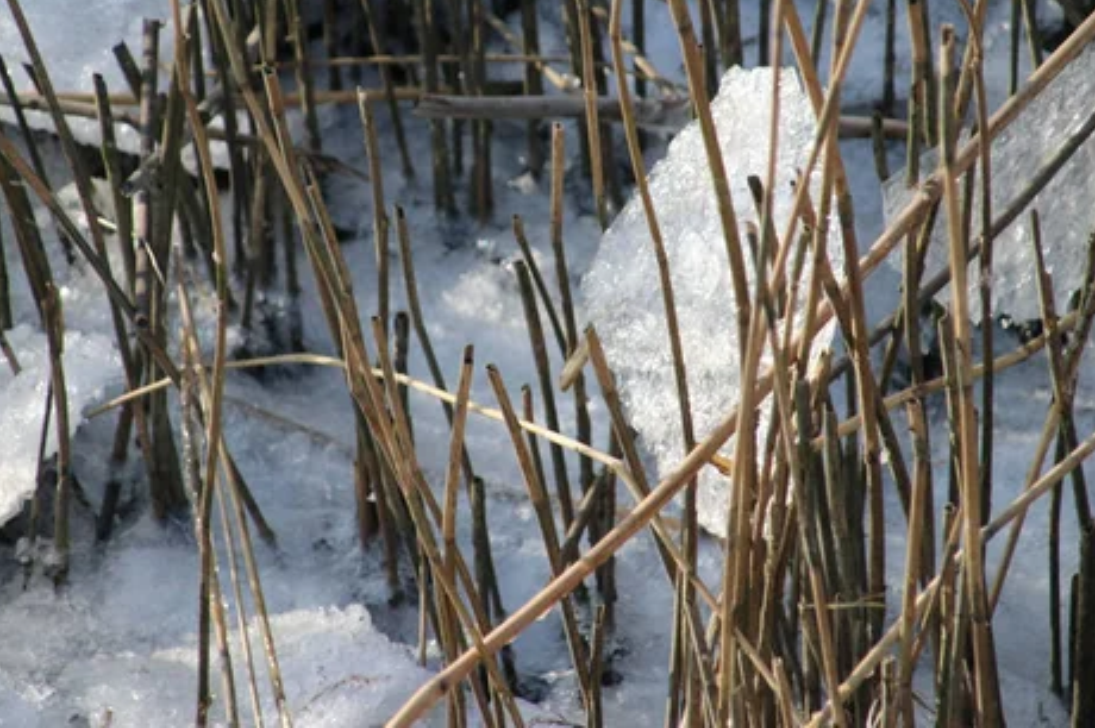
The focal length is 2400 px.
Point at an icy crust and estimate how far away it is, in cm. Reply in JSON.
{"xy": [696, 272], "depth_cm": 103.0}
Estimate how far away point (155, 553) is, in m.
1.199
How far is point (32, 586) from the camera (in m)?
1.181
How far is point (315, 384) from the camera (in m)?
1.332
